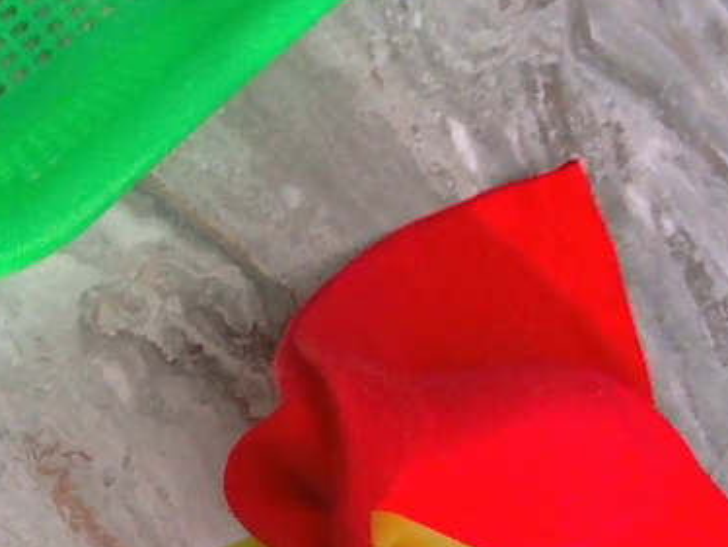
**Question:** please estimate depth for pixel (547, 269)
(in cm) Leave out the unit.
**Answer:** 42.1

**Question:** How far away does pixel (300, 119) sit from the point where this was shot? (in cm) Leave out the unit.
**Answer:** 36.1

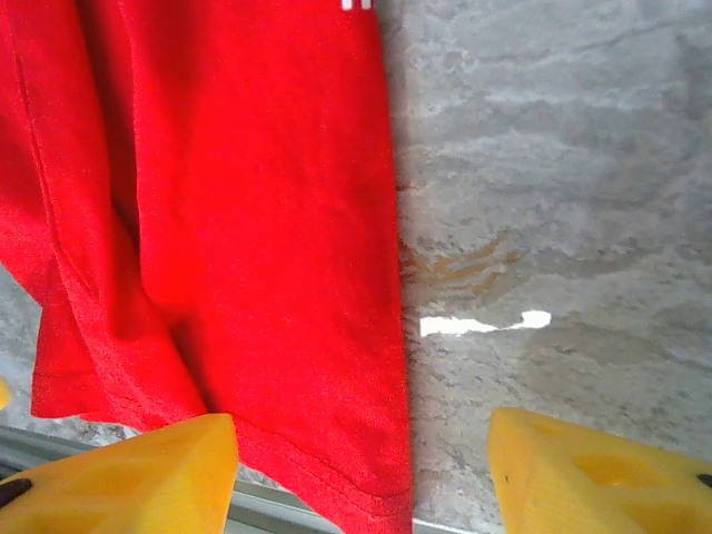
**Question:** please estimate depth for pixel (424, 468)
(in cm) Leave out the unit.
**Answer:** 12.7

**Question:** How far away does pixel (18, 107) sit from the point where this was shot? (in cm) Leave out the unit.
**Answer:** 17.3

